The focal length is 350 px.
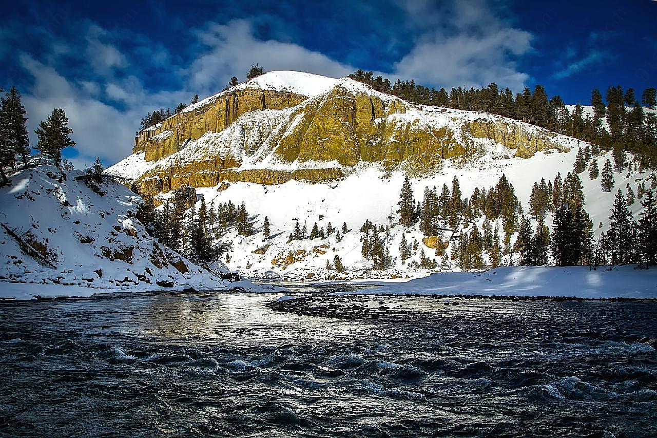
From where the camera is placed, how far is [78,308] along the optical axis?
67.2 feet

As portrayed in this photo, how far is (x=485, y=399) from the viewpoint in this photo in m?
7.17

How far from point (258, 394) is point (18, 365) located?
6523mm

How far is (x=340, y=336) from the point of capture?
1413cm

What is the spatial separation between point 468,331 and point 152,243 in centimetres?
3834

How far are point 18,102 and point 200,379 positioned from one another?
45.0 metres

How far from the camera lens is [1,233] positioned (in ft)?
90.6

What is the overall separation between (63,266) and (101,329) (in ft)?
71.2

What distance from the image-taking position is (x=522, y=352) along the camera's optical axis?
11.2 m

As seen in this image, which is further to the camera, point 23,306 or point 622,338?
point 23,306

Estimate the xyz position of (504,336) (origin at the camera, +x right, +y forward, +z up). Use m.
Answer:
(7.19, 14.16, -4.81)

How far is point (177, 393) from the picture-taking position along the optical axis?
23.7 ft

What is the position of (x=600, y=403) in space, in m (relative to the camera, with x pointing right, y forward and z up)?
(5.34, 6.79, -3.61)

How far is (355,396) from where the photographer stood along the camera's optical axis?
289 inches

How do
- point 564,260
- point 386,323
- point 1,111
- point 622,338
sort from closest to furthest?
point 622,338, point 386,323, point 1,111, point 564,260

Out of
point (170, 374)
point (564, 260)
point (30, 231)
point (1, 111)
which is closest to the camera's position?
point (170, 374)

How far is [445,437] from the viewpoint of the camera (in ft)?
17.6

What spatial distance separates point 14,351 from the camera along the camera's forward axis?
33.2 ft

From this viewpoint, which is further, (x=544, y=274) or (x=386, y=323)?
(x=544, y=274)

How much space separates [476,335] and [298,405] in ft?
33.6

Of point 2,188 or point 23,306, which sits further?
point 2,188

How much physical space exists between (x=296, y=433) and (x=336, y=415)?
3.38 ft

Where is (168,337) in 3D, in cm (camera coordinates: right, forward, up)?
(-614, 1326, -452)
